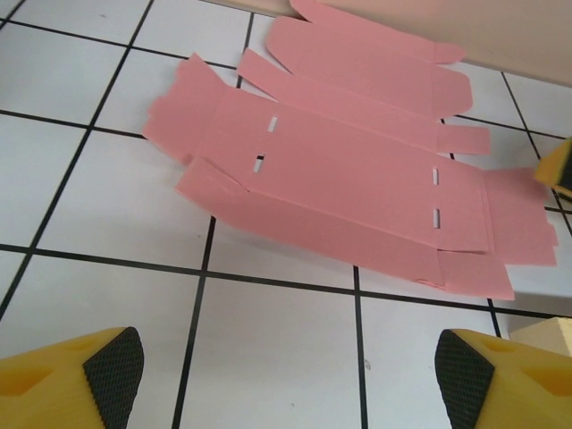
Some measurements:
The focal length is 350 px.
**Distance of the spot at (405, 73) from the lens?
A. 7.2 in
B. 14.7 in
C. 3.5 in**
B

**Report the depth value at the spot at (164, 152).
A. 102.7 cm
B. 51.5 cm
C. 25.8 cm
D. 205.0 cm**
C

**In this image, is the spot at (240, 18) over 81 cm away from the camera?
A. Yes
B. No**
B

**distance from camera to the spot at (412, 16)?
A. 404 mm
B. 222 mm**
A

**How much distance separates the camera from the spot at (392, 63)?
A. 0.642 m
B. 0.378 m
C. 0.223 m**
B

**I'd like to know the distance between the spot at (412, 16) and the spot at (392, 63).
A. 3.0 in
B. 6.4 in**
A

